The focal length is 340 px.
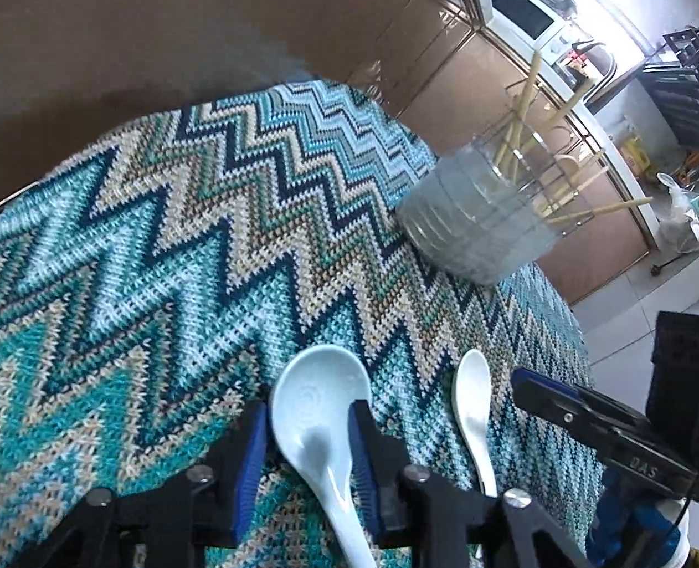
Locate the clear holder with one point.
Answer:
(474, 219)

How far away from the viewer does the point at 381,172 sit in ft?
1.046

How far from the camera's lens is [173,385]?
0.111 m

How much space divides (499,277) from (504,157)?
133 millimetres

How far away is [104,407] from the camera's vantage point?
90mm

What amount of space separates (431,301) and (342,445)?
0.464ft

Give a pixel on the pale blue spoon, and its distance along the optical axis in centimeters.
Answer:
(325, 435), 12.4 centimeters

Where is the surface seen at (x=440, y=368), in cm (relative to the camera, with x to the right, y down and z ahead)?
(6.0, 5.3, 20.9)

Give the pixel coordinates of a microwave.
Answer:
(527,8)

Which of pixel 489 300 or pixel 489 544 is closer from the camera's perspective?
pixel 489 544

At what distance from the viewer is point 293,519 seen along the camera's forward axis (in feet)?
0.355

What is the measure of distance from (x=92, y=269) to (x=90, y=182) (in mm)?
53

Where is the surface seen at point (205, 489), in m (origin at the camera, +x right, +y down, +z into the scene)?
(-0.034, 0.049, 0.065)

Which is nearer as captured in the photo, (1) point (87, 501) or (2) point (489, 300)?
(1) point (87, 501)

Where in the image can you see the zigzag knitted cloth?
[120, 280]

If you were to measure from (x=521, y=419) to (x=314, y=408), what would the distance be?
0.207 metres

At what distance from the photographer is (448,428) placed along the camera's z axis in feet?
0.607

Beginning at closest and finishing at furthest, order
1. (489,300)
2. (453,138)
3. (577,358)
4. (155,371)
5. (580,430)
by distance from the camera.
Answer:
(155,371) < (580,430) < (489,300) < (577,358) < (453,138)

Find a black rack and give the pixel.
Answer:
[696, 91]

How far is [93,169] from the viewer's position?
13.1 centimetres

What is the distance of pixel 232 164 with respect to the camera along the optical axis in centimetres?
19.9

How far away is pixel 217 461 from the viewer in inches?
2.99
